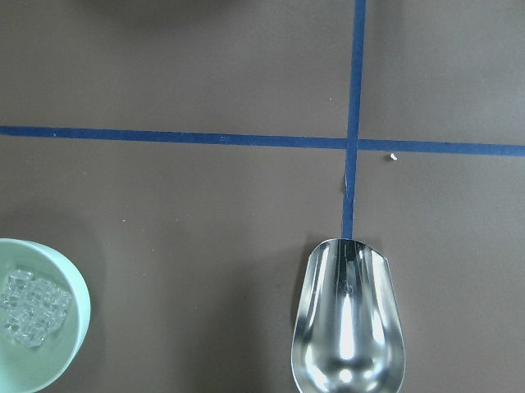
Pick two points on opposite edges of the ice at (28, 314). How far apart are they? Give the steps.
Actual size ~ 6.4 cm
Endpoints: (16, 341), (44, 279)
Size in pixels = sqrt((44 - 16)**2 + (341 - 279)**2) = 68 px
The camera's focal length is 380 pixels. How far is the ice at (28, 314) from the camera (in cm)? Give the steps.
Distance from the camera = focal length * actual size / size in pixels = 380 * 6.4 / 68 = 35.8 cm
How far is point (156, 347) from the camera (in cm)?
37.1
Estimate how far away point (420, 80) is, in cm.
35.1
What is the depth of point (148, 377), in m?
0.37
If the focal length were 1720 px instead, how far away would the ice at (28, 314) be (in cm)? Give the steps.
Distance from the camera = focal length * actual size / size in pixels = 1720 * 6.4 / 68 = 161.9 cm
